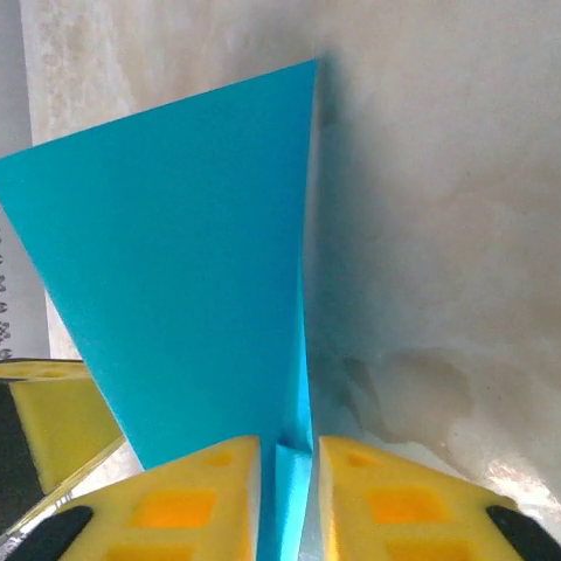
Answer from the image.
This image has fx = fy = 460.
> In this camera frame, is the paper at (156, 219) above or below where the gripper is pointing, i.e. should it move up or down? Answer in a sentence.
For the fingers to point right at the paper, the wrist-cam view says move up.
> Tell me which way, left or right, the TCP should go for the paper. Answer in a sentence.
The paper lies to the gripper's left.
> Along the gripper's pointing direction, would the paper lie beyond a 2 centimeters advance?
Yes
